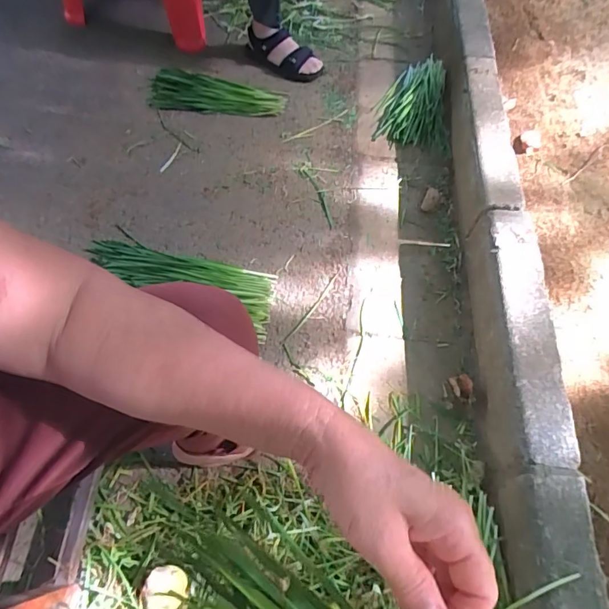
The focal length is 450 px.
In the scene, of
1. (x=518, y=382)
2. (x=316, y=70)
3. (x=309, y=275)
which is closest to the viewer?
(x=518, y=382)

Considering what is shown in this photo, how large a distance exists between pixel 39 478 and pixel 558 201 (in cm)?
116.9

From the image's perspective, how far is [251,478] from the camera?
0.74 meters

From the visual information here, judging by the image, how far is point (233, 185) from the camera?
1.08 m

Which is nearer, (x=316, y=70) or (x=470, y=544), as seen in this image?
(x=470, y=544)

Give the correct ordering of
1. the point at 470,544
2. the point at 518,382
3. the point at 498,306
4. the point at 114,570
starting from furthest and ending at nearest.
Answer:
the point at 498,306, the point at 518,382, the point at 114,570, the point at 470,544

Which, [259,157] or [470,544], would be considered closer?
[470,544]

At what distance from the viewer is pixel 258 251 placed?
0.97 m

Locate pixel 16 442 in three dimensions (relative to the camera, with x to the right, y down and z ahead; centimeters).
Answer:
(-23.3, 11.1, 36.4)

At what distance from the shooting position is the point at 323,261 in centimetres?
97.3

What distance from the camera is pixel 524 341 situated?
76.0cm

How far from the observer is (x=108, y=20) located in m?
1.35

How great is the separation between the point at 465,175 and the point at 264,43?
68.7cm

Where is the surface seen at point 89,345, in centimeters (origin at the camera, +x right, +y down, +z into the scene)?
(-14.0, 2.7, 29.3)

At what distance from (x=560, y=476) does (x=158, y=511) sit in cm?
61.1

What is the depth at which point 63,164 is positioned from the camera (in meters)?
1.06

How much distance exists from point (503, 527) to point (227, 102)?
3.673 feet

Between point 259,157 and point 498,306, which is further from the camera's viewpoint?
point 259,157

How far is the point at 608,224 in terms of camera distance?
1054 millimetres

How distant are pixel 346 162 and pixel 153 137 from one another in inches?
19.23

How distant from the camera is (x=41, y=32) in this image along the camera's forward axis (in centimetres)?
141.0

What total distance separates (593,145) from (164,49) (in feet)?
4.05

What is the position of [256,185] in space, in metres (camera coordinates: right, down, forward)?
(-0.115, -0.285, 1.073)
